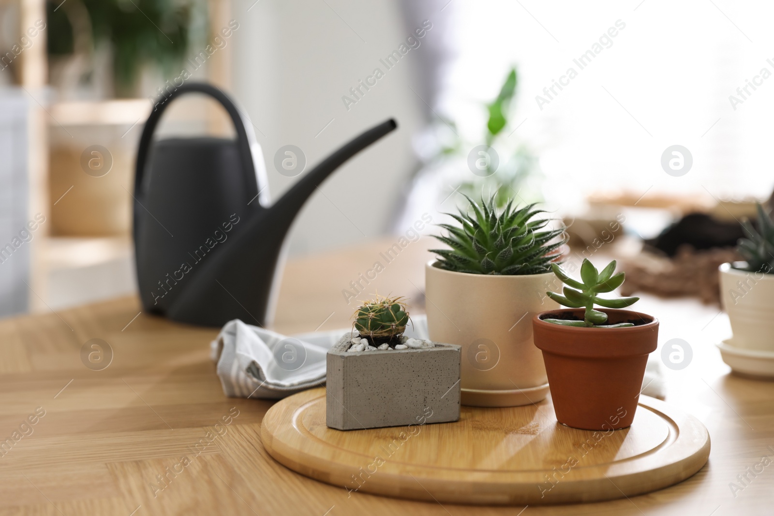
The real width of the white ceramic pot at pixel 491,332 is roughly 10.4 cm.
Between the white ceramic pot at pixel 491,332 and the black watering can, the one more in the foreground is the white ceramic pot.
